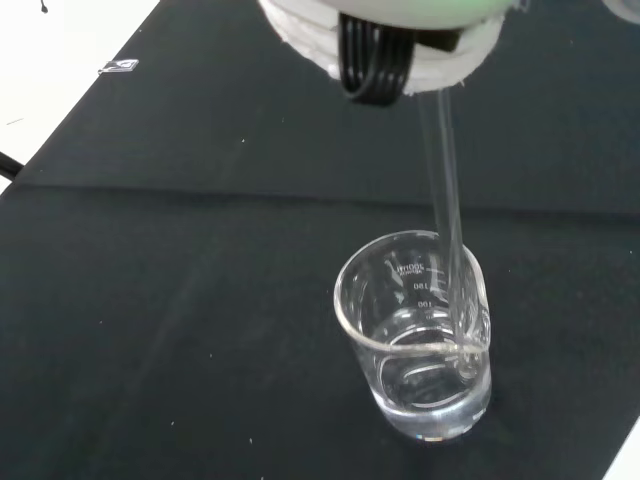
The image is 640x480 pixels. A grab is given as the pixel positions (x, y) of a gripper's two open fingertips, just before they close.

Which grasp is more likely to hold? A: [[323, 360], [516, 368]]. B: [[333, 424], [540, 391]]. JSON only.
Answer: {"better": "A", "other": "slips"}

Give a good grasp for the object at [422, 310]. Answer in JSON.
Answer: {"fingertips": [[324, 341], [506, 302]]}

